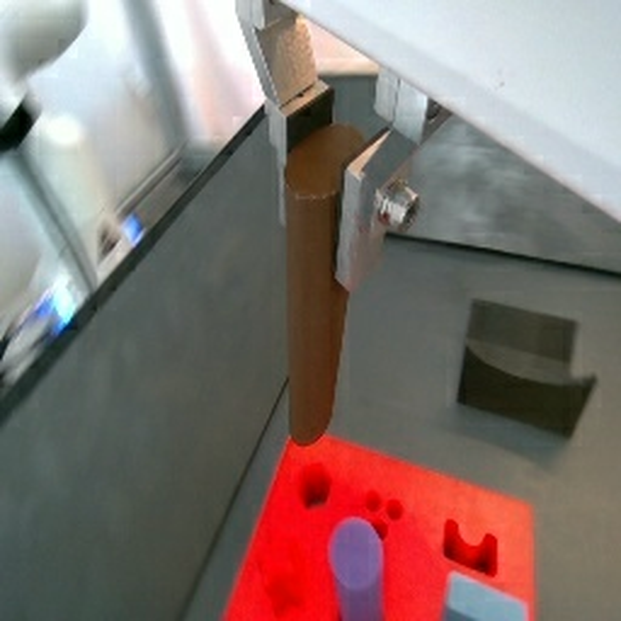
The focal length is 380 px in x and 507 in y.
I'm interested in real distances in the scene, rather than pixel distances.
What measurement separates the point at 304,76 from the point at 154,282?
34.8cm

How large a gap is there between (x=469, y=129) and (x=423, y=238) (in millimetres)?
145

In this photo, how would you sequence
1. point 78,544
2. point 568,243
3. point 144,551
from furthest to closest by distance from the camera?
1. point 568,243
2. point 144,551
3. point 78,544

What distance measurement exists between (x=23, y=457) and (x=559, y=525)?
1.614 ft

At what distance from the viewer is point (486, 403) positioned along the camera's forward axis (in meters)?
0.435

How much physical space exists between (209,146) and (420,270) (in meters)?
0.716

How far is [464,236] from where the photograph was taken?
1.957 feet

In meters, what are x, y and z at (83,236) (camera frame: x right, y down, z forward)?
(-0.301, -0.079, 0.517)

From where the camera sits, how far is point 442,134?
615 mm

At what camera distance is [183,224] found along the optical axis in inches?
18.39

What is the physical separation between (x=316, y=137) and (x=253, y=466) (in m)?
0.368

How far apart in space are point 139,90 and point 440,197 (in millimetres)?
768

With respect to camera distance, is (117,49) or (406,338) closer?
(406,338)

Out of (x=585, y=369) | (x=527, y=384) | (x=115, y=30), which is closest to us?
(x=527, y=384)

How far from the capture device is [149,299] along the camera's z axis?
1.378 ft

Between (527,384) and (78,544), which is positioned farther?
(527,384)

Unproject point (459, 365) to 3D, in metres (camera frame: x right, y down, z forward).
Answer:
(0.199, 0.050, 0.483)

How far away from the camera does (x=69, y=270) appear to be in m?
0.541

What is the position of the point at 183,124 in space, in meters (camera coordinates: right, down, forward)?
(-0.333, -0.391, 1.047)

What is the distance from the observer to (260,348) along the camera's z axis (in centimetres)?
49.0

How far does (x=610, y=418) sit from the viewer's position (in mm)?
414

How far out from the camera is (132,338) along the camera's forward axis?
0.399 meters

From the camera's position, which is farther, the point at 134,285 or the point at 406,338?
the point at 406,338
